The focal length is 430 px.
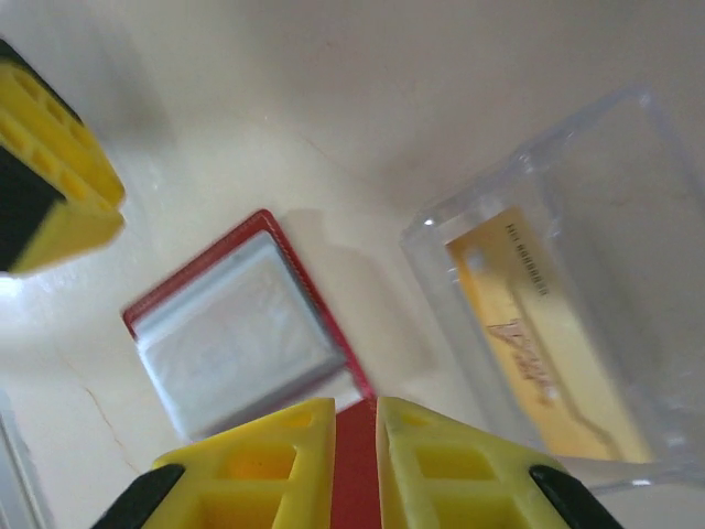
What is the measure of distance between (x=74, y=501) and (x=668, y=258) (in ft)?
1.091

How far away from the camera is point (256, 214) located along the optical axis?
0.208 meters

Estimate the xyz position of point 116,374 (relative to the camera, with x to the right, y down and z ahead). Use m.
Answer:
(-0.133, 0.062, 0.243)

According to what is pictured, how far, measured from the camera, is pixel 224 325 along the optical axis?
0.206 m

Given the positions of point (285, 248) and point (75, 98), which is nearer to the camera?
point (285, 248)

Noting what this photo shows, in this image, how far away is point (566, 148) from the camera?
0.171 meters

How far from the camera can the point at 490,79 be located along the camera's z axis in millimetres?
180

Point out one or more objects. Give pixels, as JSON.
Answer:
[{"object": "clear case", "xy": [628, 211]}]

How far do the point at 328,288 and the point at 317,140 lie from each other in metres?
0.070

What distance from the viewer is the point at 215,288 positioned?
209 mm

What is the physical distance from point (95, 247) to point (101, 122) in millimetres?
113

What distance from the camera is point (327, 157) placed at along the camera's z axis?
202mm

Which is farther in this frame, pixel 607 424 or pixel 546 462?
pixel 607 424

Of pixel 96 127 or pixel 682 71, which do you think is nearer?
pixel 682 71

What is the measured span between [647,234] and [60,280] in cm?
30.1

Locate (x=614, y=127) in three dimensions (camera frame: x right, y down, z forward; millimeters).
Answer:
(102, -53, 166)

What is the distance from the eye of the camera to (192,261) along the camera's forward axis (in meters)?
0.222

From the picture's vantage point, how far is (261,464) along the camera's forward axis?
7.2 cm
